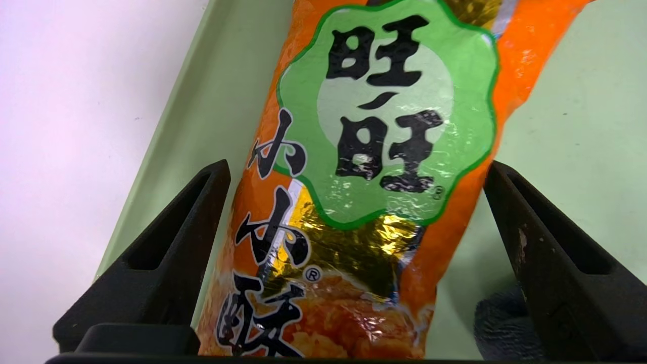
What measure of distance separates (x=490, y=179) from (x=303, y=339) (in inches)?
3.10

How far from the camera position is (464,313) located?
0.141 m

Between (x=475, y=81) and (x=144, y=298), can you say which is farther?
(x=475, y=81)

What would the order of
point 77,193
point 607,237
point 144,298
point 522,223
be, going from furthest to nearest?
point 77,193 > point 607,237 > point 522,223 > point 144,298

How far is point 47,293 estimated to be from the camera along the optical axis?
0.161m

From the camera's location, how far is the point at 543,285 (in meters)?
0.080

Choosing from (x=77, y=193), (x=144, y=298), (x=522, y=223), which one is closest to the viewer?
(x=144, y=298)

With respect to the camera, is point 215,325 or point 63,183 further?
point 63,183

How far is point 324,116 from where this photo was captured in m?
0.099

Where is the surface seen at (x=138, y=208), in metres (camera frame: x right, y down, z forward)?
(-0.089, 0.012, 0.155)

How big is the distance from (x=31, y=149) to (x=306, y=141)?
152 mm

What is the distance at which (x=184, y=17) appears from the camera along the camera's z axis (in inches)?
5.96

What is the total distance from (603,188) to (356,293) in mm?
117

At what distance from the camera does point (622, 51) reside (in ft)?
0.436

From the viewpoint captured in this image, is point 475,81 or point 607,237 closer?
point 475,81

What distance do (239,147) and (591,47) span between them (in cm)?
15.4

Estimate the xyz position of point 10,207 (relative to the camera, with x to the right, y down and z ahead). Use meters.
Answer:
(-0.157, 0.012, 0.162)

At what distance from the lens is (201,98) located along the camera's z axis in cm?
15.0

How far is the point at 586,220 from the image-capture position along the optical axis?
0.135 m

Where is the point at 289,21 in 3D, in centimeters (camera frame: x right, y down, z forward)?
(-1.6, -7.2, 14.4)

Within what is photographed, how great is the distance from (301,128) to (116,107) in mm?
109

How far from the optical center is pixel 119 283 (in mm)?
68

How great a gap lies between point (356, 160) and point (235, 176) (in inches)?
2.91
